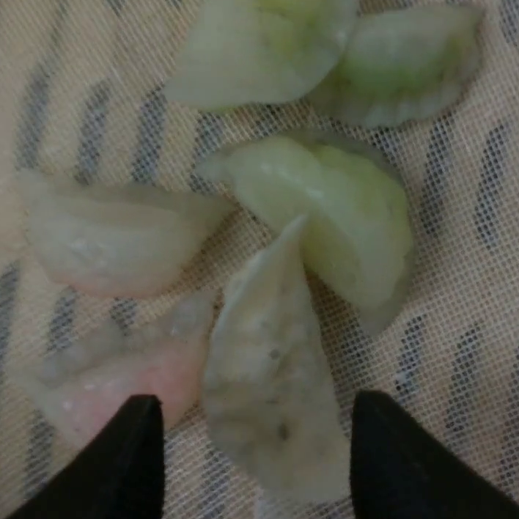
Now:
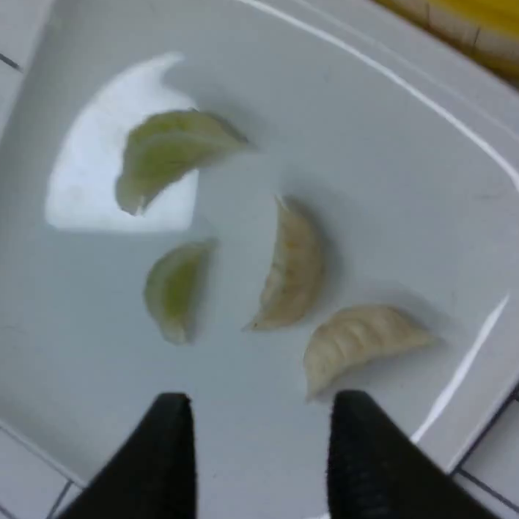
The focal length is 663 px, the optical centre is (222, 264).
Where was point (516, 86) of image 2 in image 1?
out of view
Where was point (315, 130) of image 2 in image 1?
out of view
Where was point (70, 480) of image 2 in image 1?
out of view
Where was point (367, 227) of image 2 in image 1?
out of view
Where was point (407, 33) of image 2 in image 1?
out of view
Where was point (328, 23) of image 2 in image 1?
out of view
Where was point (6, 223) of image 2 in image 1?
out of view
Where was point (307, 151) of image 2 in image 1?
out of view
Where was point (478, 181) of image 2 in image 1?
out of view
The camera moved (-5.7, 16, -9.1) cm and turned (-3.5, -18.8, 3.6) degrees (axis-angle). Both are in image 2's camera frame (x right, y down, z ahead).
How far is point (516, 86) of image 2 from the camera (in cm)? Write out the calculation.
Same point in image 1: out of view, so can't triangulate
Depth by eye ≈ 26.6 cm
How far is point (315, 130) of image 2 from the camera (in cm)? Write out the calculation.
Same point in image 1: out of view, so can't triangulate
Depth by eye ≈ 28.2 cm
